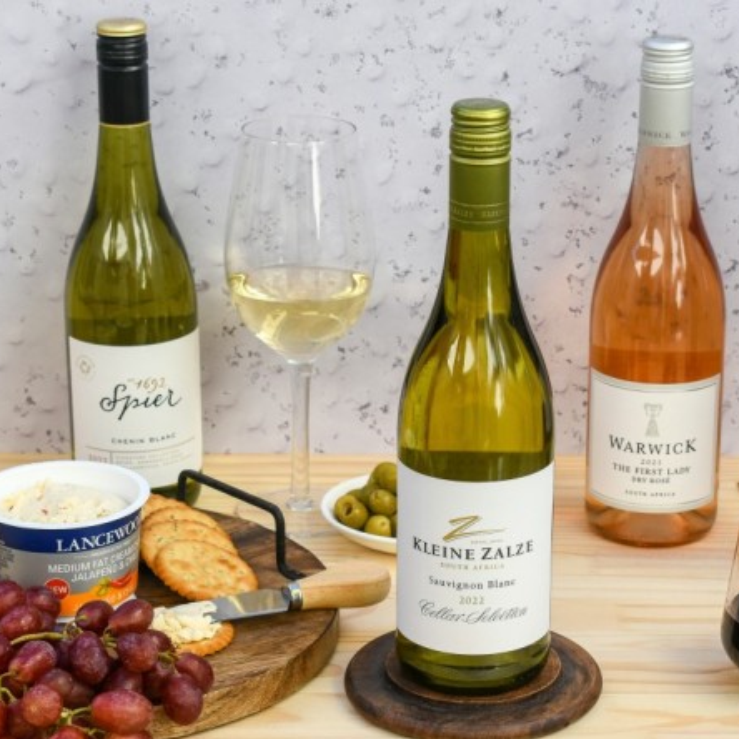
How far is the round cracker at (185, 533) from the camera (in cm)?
125.2
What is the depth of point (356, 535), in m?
1.33
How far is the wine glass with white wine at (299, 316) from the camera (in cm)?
127.6
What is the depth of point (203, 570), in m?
1.21
